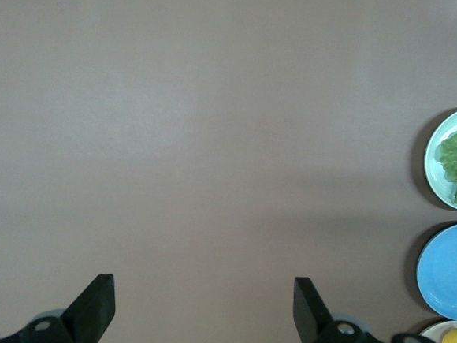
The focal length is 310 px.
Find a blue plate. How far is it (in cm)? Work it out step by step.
Position in the image: (446, 259)
Endpoints: (445, 229), (445, 316)
Size in pixels = 316 − 229 = 87 px
Actual size ≈ 17.4 cm
Depth = focal length × actual size / size in pixels = 310 × 17.4 / 87 = 62.0 cm
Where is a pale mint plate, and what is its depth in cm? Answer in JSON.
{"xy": [444, 188], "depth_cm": 58.1}
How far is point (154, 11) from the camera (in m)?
0.569
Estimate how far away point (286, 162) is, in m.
0.594
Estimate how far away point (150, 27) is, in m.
0.573
